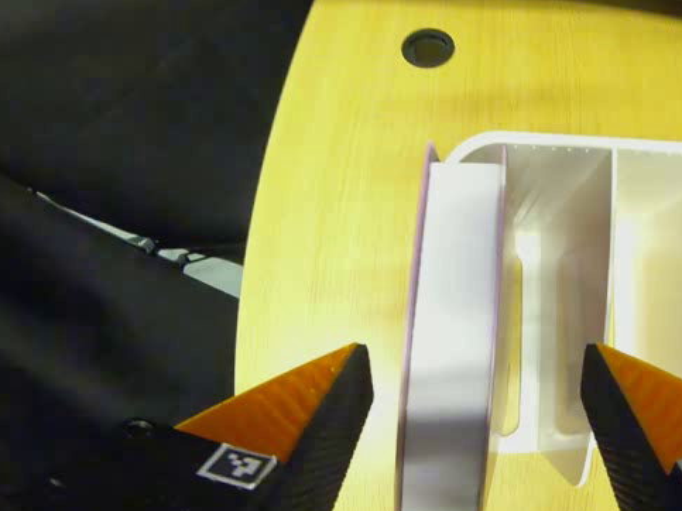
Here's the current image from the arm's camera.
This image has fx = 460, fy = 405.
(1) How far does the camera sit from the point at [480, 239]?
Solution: About 16.0 centimetres
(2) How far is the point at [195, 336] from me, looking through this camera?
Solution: About 63.0 centimetres
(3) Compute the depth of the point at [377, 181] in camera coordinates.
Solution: About 40.1 centimetres
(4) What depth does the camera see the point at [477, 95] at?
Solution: About 39.8 centimetres
